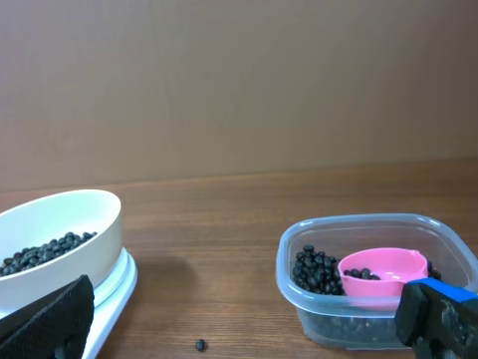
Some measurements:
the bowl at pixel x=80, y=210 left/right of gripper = left
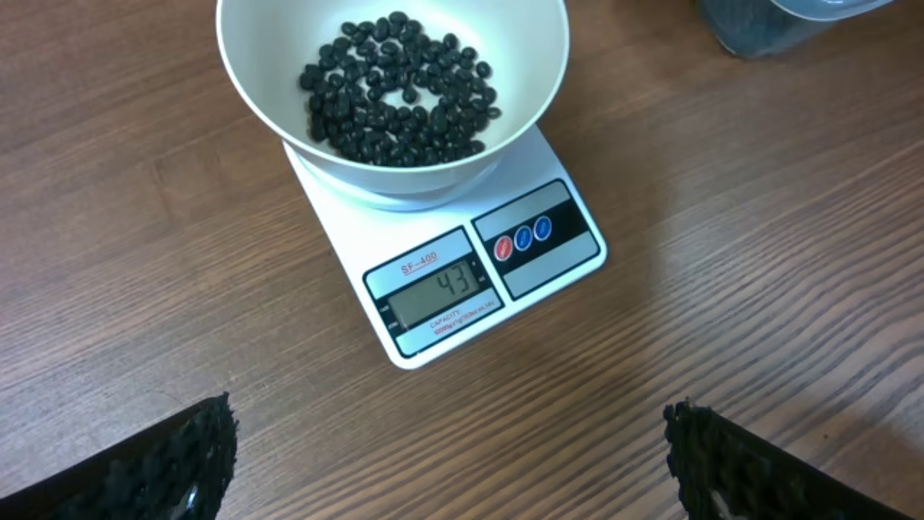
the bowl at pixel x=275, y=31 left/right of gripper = left
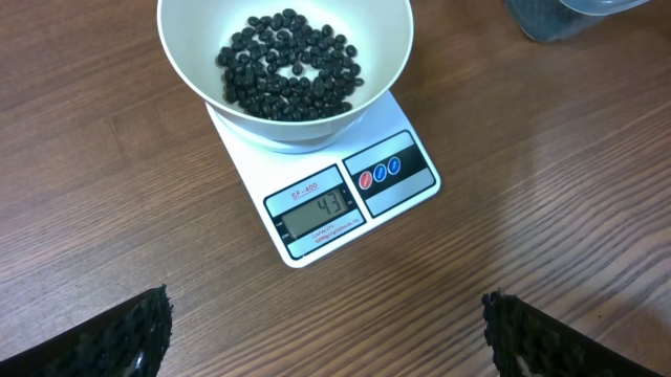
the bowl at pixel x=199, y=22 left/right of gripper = left
